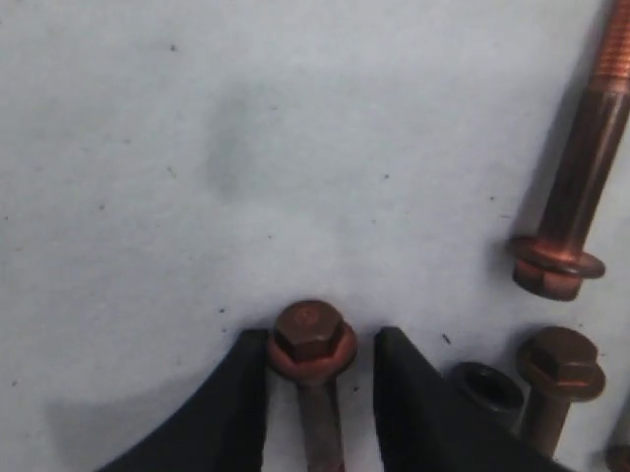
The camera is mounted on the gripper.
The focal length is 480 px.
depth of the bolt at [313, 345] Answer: 0.103 metres
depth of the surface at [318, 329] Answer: 0.104 metres
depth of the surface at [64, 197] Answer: 0.101 metres
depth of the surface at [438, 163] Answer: 0.108 metres
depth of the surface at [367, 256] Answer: 0.116 metres
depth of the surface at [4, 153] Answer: 0.096 metres
